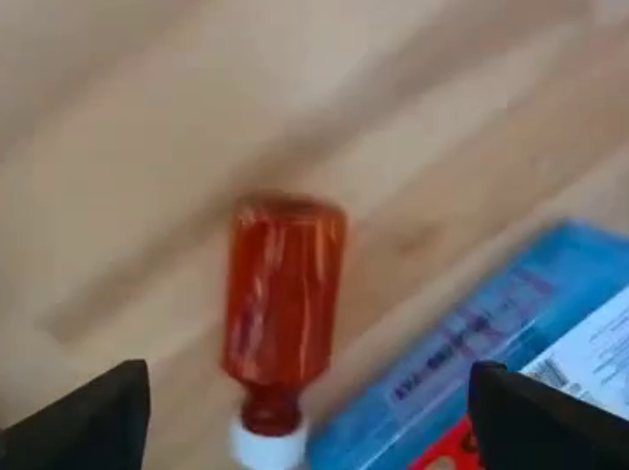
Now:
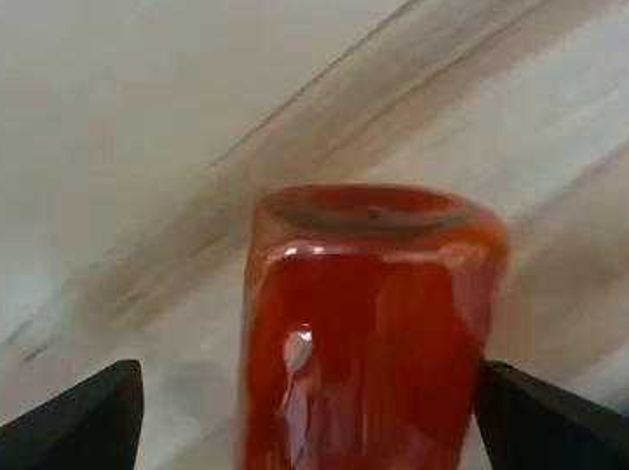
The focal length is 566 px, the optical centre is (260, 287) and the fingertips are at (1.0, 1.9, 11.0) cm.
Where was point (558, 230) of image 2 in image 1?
[383, 221]
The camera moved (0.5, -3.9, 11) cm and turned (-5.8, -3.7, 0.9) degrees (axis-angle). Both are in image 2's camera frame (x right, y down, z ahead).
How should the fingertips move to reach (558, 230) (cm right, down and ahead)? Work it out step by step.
Match in image 1: (383, 221)
Lens distortion: small
With the camera's turn undone = (383, 221) rotated by (5.8, 3.7, -0.9) degrees = (423, 158)
Parallax in x = 423 - 558 = -135 px
Pixels from centre = 423 - 260 = 163 px
Depth = (focal length × move right - pixels from centre × move ahead) / parallax = (566 × 0.5 - 163 × 11) / (-135) = (283 - 1793) / (-135) = -1510 / (-135) = 11.2 cm
Right of the camera = (x - centre x) × depth / focal length = (558 - 260) × 11.2 / 566 = 5.9 cm
Down from the camera = (y - centre y) × depth / focal length = (230 - 287) × 11.2 / 566 = -1.1 cm
From the fingertips = (right, down, depth) - fingertips = (5.9, -1.1, 11.2) - (1.0, 1.9, 11.0) = (4.9, -3.0, 0.2) cm
Between the fingers? no
